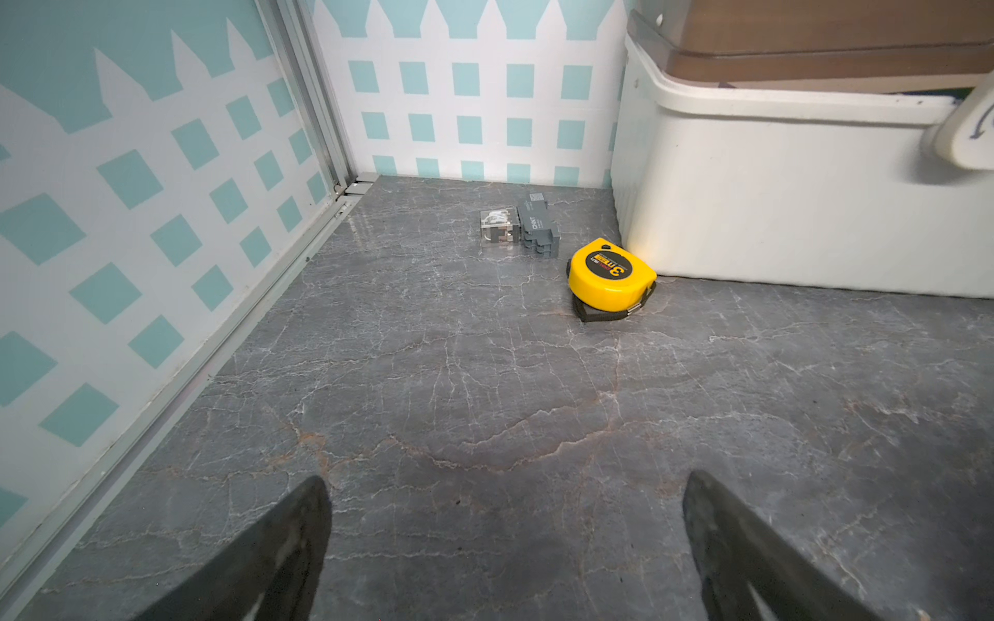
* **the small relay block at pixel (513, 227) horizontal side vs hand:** right
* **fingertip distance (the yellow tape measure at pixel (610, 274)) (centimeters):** 18.9
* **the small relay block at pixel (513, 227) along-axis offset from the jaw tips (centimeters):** 24.4
